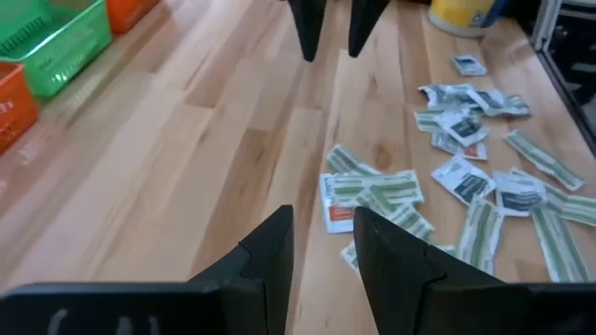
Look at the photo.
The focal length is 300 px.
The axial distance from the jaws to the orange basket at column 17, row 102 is 8 inches.
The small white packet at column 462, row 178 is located 10 inches from the end effector's fingertips.
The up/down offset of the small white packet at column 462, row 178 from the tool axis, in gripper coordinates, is 2 inches down.
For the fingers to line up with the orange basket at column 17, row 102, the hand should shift 11 inches left.
